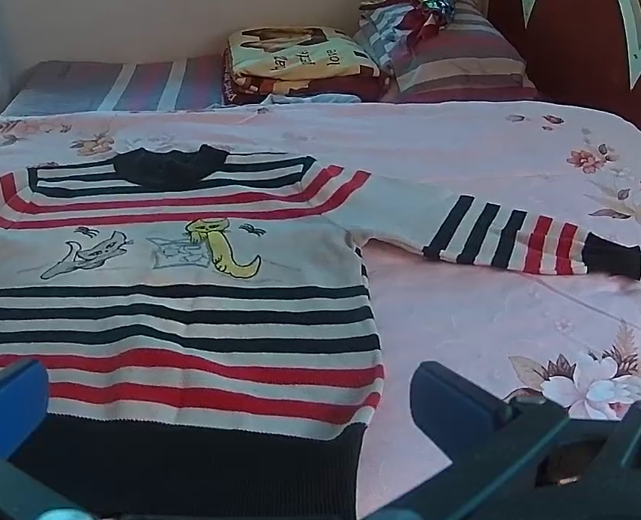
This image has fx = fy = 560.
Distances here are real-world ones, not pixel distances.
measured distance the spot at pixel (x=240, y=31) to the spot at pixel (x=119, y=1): 0.51 metres.
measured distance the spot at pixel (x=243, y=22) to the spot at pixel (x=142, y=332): 1.93 metres.
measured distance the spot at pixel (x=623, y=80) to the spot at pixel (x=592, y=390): 1.30 metres.
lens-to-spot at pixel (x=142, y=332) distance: 0.46 metres.
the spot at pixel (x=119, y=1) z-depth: 1.96 metres.
